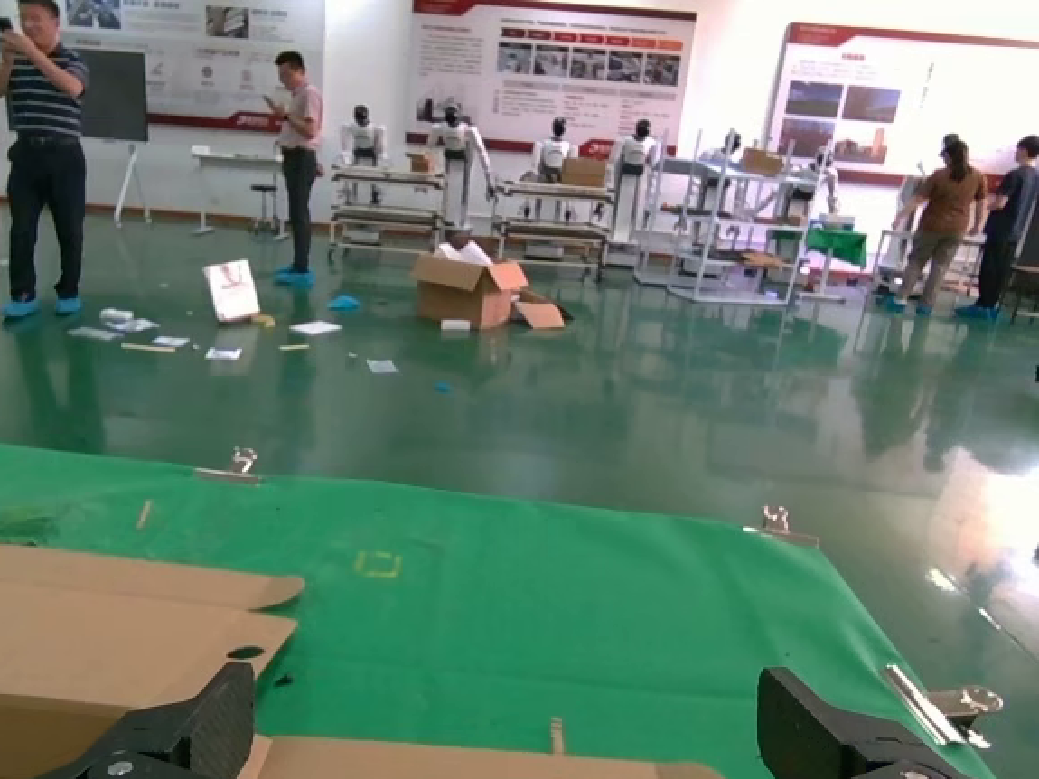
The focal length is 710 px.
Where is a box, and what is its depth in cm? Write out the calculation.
Pixel: (454, 290)
Endpoints: (418, 287), (510, 296)
Size in the image = sqrt((510 - 418)^2 + (296 - 287)^2) = 92 px
Actual size: about 58.4 cm
Distance from the camera = focal length * actual size / size in the image = 710 * 58.4 / 92 = 450.7 cm
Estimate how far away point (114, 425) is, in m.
2.732
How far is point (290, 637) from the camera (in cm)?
53.2
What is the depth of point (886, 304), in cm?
529.9
